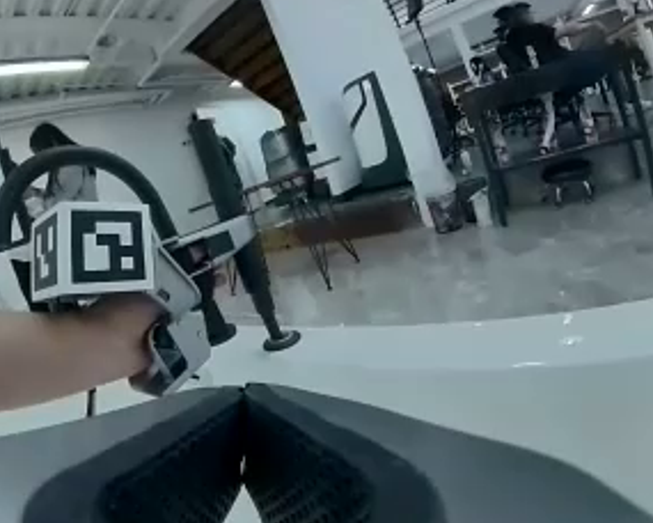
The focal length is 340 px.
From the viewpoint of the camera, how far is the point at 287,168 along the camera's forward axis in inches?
177.86

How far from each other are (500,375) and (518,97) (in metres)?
2.17

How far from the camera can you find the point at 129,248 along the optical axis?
21.4 cm

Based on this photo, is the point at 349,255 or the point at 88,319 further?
the point at 349,255

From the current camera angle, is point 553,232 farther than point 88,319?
Yes

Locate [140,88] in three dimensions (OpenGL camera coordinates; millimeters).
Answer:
(-2468, 2358, -3909)

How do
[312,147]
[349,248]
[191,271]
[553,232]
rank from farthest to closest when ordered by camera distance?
1. [312,147]
2. [349,248]
3. [553,232]
4. [191,271]

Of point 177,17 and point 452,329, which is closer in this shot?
point 452,329

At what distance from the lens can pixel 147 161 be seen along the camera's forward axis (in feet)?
13.96

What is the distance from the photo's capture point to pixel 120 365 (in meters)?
0.23

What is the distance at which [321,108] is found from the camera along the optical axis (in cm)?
319.5

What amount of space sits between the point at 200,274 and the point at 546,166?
2625mm

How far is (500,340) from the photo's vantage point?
27.7cm

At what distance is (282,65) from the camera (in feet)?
13.66

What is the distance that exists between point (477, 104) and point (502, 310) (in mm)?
1320

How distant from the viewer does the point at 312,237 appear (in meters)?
3.09

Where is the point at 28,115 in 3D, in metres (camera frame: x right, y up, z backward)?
(-3.525, 1.704, -2.961)

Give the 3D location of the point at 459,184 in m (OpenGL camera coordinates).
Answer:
(0.967, 0.528, -2.475)

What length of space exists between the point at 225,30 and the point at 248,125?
5.910 feet

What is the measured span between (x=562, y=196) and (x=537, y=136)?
450 millimetres

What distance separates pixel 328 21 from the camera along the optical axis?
3.40m

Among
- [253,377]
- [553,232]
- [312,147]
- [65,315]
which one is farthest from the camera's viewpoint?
[312,147]

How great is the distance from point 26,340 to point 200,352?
0.14 m
